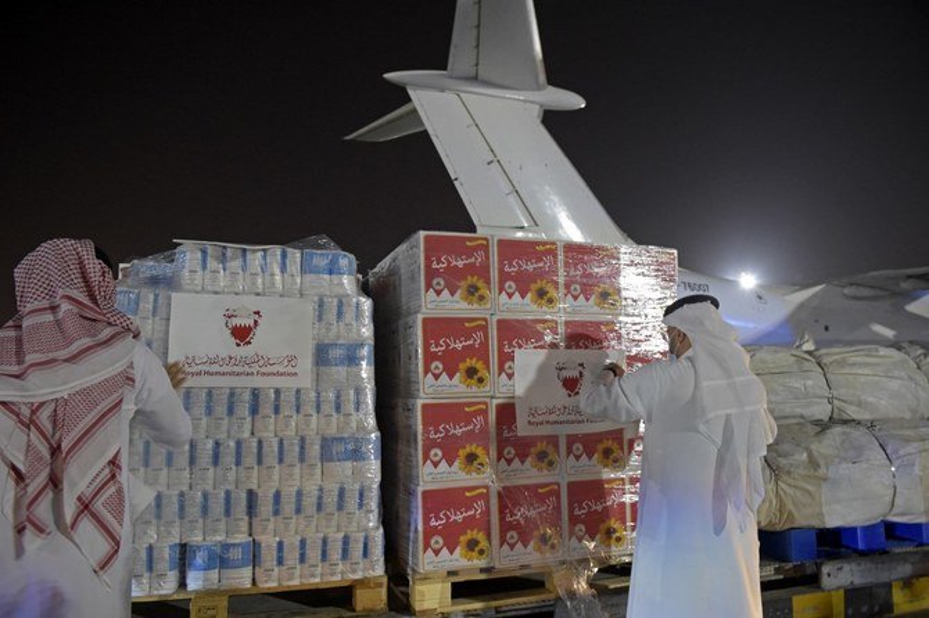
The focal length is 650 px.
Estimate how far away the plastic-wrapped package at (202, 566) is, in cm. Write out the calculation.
Edges: (202, 542), (202, 590)
Actual size ~ 26.9 cm
Size in pixels = 590 - 542 = 48 px
Depth = focal length * actual size / size in pixels = 650 * 26.9 / 48 = 364.3 cm
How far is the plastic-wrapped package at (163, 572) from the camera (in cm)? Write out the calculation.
Edges: (165, 543), (165, 594)
Actual size ~ 28.3 cm
Size in pixels = 594 - 543 = 51 px
Depth = focal length * actual size / size in pixels = 650 * 28.3 / 51 = 360.7 cm
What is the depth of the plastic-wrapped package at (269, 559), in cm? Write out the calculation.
Edges: (267, 538), (267, 587)
Actual size ~ 27.8 cm
Size in pixels = 587 - 538 = 49 px
Depth = focal length * actual size / size in pixels = 650 * 27.8 / 49 = 368.8 cm
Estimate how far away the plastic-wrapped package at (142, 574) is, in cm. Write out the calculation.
Edges: (142, 545), (140, 596)
Actual size ~ 27.8 cm
Size in pixels = sqrt((142 - 140)**2 + (596 - 545)**2) = 51 px
Depth = focal length * actual size / size in pixels = 650 * 27.8 / 51 = 354.3 cm
